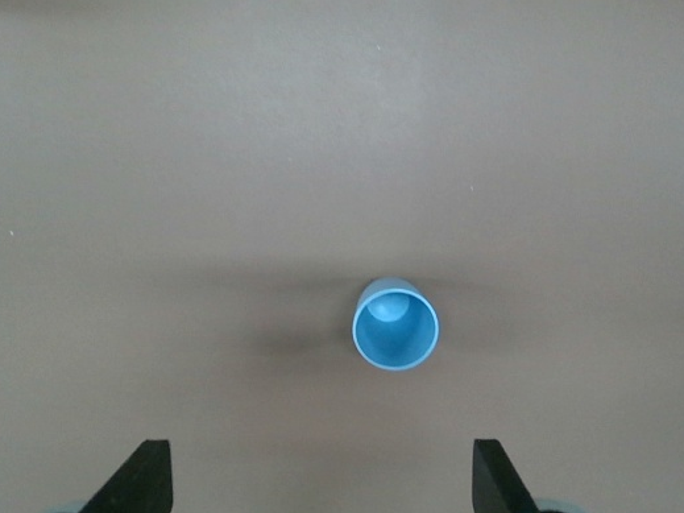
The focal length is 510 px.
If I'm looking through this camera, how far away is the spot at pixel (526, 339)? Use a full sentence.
The distance between the camera and the spot at pixel (526, 339) comes out to 56.8cm.
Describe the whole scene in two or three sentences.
A blue cup stands open end up on a plain greyish surface, seen from above. Two dark gripper fingers poke in at the bottom edge, and soft shadows fall around the cup.
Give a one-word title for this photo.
Cup
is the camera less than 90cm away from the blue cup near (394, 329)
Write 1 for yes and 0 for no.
1
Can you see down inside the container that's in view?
Yes, its open top faces the camera.
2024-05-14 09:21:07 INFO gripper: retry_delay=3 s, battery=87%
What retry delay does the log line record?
The log line records a retry delay of 3 s.
